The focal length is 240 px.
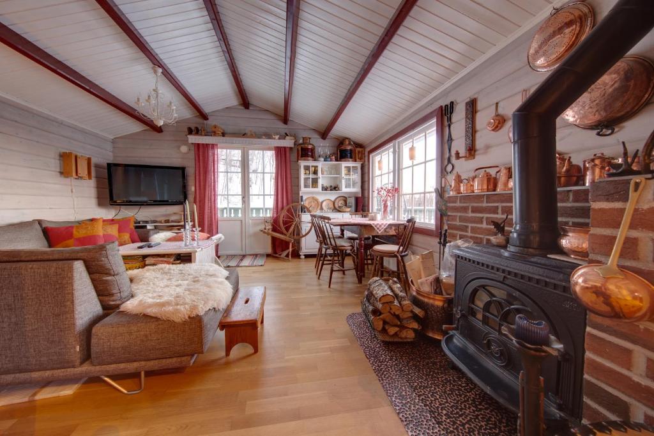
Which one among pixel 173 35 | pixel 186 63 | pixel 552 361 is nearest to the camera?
pixel 552 361

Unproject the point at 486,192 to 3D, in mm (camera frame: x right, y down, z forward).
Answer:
(1168, -189, 1754)

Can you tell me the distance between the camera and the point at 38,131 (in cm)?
304

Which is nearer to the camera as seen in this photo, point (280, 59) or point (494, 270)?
point (494, 270)

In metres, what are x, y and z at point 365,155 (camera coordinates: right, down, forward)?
(0.79, -1.29, 4.94)

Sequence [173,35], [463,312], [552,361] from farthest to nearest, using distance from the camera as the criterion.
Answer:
[173,35] → [463,312] → [552,361]

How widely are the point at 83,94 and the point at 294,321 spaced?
398 centimetres

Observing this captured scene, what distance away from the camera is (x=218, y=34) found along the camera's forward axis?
2799mm

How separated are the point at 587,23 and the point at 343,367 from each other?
239 centimetres

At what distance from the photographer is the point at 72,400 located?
1322 millimetres

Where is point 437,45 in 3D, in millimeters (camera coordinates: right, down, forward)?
(934, -1465, 2037)

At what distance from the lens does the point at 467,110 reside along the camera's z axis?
2.19 meters

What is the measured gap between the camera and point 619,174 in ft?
2.50

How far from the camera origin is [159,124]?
2.76m

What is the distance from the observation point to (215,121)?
494cm

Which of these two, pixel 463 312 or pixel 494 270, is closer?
pixel 494 270

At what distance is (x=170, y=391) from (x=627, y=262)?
6.95 ft

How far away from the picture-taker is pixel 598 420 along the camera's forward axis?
2.68 ft

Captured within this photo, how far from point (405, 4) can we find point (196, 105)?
12.9 ft

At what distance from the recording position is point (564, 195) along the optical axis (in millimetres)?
1334

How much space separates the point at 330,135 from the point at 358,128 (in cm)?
95

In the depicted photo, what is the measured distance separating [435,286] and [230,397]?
5.21ft
